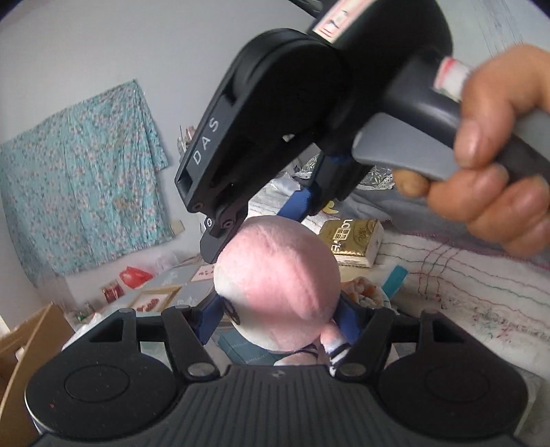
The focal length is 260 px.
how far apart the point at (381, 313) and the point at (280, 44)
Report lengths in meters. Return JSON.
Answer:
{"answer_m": 0.10}
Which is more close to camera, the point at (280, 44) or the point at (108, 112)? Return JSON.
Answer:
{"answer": "point at (280, 44)"}
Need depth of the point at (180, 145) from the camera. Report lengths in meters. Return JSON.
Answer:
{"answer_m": 1.55}
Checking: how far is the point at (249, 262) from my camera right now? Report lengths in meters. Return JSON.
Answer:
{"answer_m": 0.12}
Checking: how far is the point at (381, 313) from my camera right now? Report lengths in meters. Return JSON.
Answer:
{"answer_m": 0.09}
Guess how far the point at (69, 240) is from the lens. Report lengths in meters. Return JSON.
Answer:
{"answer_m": 1.35}
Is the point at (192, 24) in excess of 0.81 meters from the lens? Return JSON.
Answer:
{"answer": true}
